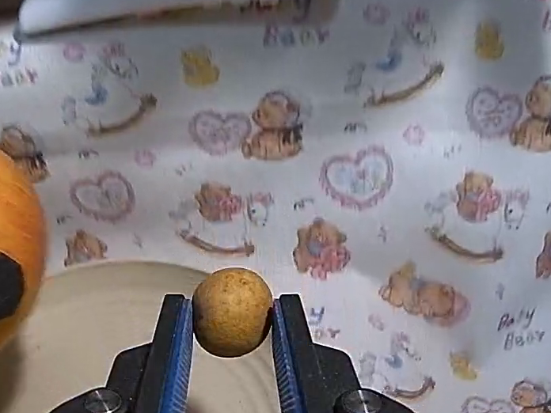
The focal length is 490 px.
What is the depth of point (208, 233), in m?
0.259
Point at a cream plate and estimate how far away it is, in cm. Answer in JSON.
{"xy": [74, 346], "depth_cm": 22.1}
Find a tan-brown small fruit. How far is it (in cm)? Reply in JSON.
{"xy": [231, 312], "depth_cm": 11.4}
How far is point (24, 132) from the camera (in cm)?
22.9
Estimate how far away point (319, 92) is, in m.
0.211
